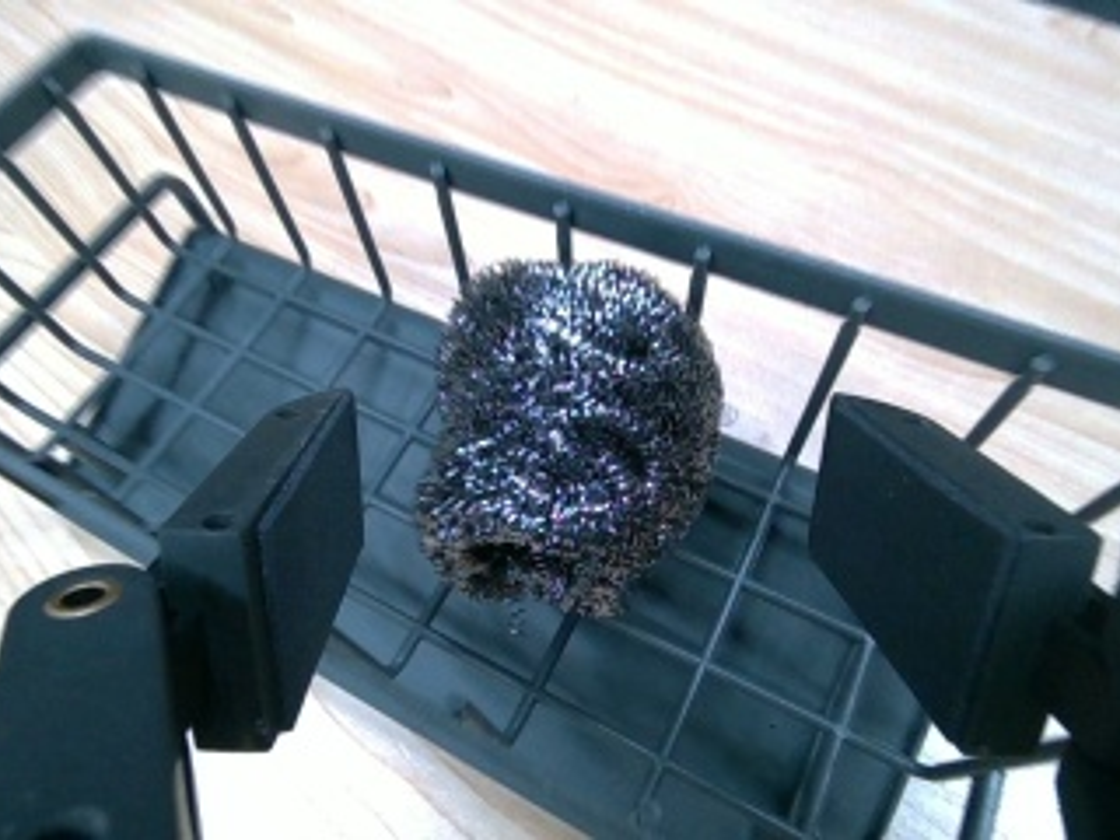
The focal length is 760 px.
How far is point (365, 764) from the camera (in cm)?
18.7
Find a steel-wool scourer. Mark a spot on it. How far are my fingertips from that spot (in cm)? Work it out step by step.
Where the fingertips would meet: pixel (587, 464), depth: about 11.2 cm
Steel-wool scourer: pixel (575, 453), depth: about 11.8 cm
Ahead = object depth - fingertip depth = 11.8 - 11.2 = 0.6 cm
Right of the fingertips: about -0.1 cm
Down from the fingertips: about -0.1 cm
Total distance = sqrt(ahead^2 + right^2 + down^2) = sqrt(0.6^2 + (-0.1)^2 + (-0.1)^2) = 0.6 cm
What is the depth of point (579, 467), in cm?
11.8
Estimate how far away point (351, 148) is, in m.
0.157
